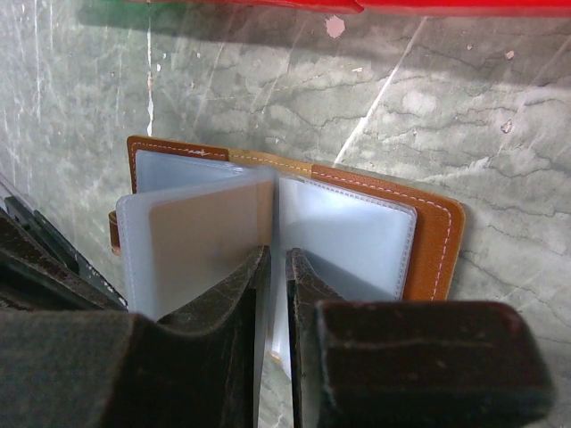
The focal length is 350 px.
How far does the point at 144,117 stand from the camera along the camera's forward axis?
0.686 ft

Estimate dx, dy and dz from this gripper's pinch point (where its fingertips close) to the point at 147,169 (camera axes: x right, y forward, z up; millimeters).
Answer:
(-67, 21, 37)

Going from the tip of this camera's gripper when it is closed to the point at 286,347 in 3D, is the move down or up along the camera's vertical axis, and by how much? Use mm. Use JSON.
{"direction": "down", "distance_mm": 49}

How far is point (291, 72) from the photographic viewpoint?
5.27 inches

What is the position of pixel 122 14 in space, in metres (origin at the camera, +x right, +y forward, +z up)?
(-0.097, 0.198, 0.112)

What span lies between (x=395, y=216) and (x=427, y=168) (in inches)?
0.72

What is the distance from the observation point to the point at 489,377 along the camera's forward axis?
0.030 metres

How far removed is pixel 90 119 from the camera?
0.845 ft

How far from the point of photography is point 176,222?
0.118 m

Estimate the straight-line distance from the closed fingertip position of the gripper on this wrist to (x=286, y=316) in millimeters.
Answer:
35

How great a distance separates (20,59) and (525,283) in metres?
0.417

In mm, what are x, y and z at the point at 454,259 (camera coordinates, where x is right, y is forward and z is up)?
(49, 106, -14)

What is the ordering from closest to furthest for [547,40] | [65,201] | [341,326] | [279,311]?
[341,326] → [547,40] → [279,311] → [65,201]

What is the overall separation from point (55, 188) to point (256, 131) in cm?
29.3

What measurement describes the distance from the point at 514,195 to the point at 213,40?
13.5 cm

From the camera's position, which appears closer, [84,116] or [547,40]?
[547,40]

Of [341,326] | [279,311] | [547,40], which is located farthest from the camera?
[279,311]

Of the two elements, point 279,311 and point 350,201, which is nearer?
point 350,201

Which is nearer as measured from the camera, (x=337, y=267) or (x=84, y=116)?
(x=337, y=267)

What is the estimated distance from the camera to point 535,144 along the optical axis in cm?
9.1

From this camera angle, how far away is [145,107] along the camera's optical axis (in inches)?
8.06

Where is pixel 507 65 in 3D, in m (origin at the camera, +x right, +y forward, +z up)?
(0.056, 0.090, 0.038)

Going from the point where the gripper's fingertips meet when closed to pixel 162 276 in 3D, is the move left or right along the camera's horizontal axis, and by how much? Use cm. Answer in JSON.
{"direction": "left", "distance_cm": 4.2}

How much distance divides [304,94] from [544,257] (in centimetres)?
9.4

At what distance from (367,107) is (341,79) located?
0.014 metres

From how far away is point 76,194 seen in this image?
12.33 inches

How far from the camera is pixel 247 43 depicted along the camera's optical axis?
144mm
